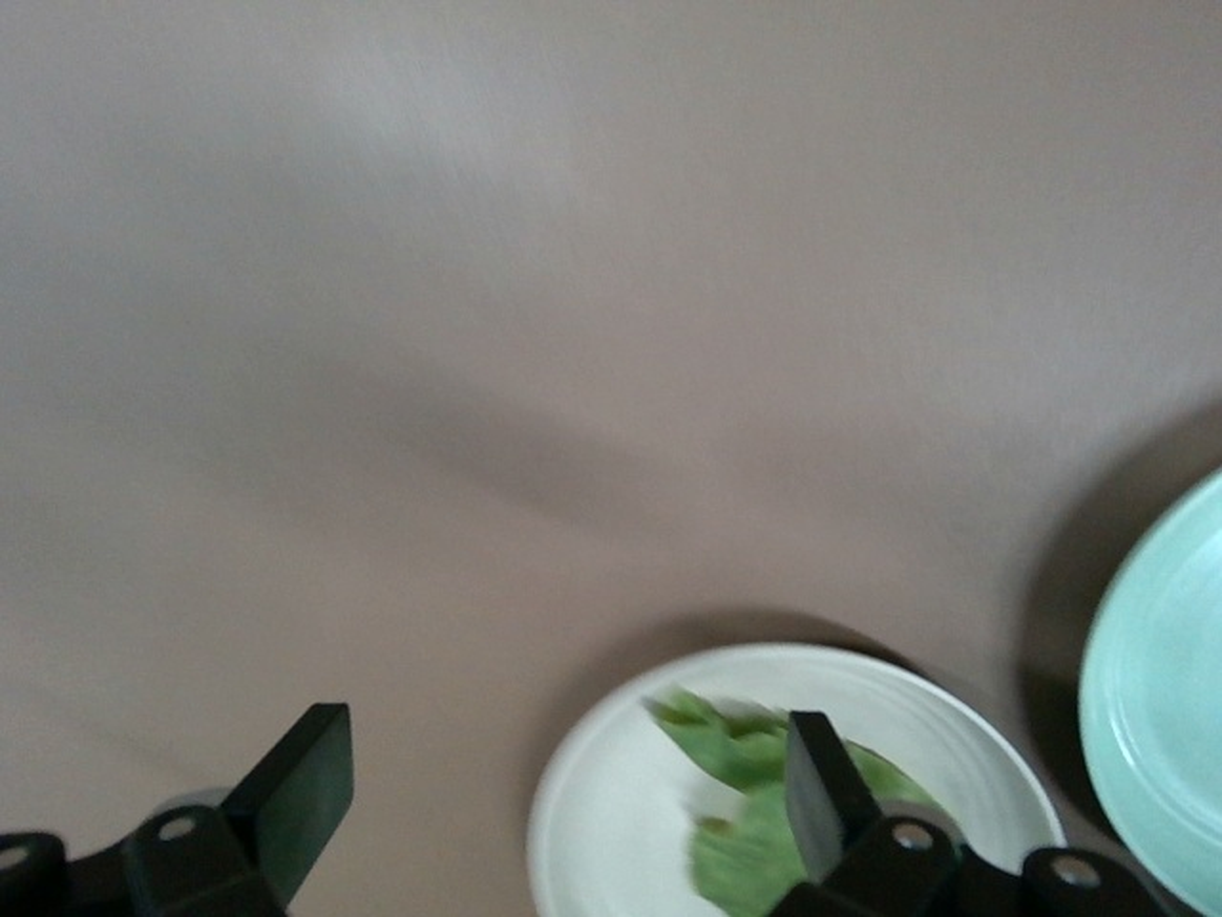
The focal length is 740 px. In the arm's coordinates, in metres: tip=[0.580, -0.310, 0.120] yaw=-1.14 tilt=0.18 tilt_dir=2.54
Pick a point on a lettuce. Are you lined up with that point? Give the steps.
Lettuce: pixel (757, 822)
Where the gripper would land: (642, 566)
Offset right in the image ≈ 0.046 m
Offset up in the image ≈ -0.099 m
Image right, in the arm's axes = (cos(yaw), sin(yaw)) = (cos(-1.14), sin(-1.14)) = (0.418, -0.909)
Image up, in the arm's axes = (-sin(yaw), cos(yaw)) = (0.909, 0.418)
Move = offset right × image right + offset up × image up = 0.046 × (0.418, -0.909) + (-0.099) × (0.909, 0.418) = (-0.071, -0.083) m
Target = tip + move = (0.580, -0.310) + (-0.071, -0.083) = (0.509, -0.393) m
Distance to move = √((-0.071)² + (-0.083)²) = 0.109 m
Lined up (within 0.02 m)? 0.109 ≥ 0.02, so no
